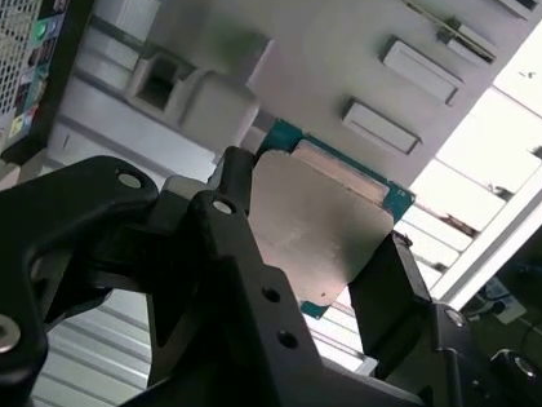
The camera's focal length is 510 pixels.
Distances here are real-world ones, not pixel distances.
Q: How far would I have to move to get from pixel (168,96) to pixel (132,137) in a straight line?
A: about 64 mm
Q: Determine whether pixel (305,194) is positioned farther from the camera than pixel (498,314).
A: no
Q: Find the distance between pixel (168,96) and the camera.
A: about 349 mm
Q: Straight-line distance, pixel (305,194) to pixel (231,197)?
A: about 28 mm
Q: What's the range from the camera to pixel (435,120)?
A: about 365 mm
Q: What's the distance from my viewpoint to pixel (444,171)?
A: about 388 mm
